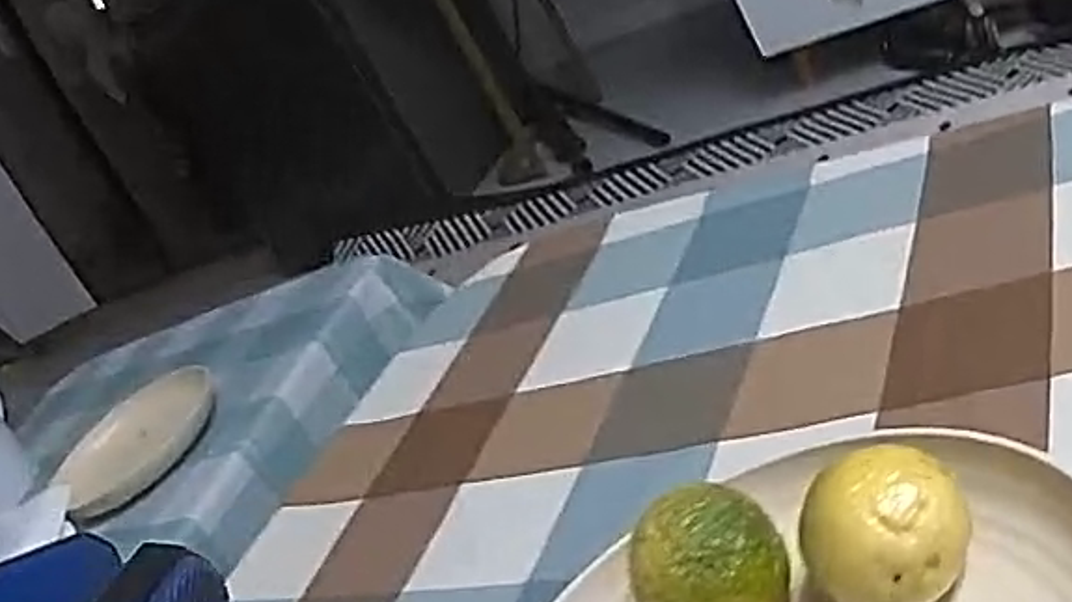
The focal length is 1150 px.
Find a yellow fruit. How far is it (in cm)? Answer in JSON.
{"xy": [882, 526], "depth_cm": 30.8}
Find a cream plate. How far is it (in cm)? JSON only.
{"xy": [146, 435], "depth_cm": 99.6}
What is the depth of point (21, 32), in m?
2.603
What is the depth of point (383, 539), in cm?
50.9
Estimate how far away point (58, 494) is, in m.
0.931
